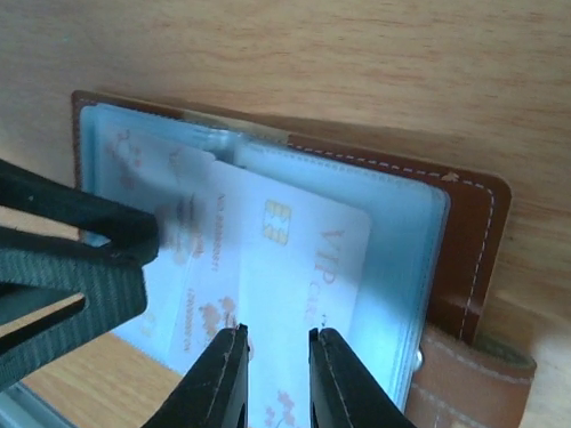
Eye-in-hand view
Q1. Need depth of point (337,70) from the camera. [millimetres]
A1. 119 mm

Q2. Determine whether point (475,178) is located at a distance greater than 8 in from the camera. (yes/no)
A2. No

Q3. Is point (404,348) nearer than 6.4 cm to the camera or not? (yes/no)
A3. No

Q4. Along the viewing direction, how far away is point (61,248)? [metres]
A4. 0.112 m

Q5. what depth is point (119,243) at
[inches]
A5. 5.9 in

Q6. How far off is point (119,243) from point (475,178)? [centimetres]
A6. 11.2 cm

